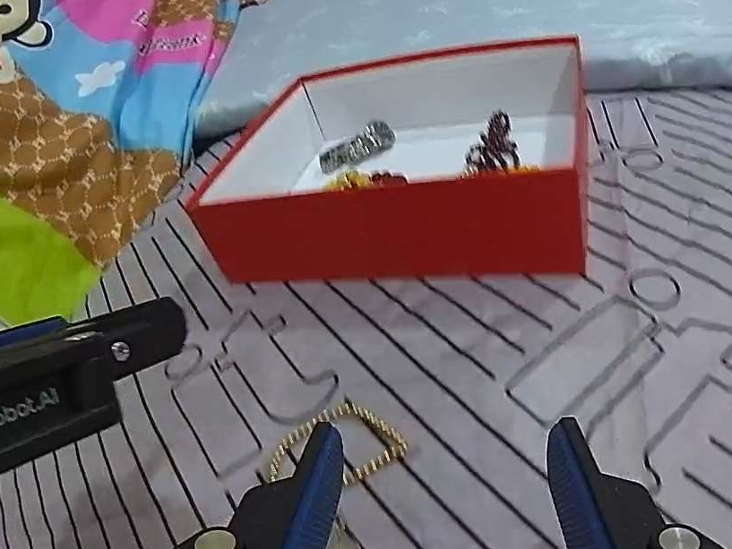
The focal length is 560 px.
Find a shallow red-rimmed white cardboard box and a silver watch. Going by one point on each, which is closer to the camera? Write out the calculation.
Shallow red-rimmed white cardboard box: pixel (263, 213), depth ~ 29.3 cm
Silver watch: pixel (374, 136), depth ~ 41.8 cm
Compare the depths: 29.3 < 41.8
Closer: shallow red-rimmed white cardboard box
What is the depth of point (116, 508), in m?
0.240
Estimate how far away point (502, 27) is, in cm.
47.8
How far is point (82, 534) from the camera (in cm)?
23.1
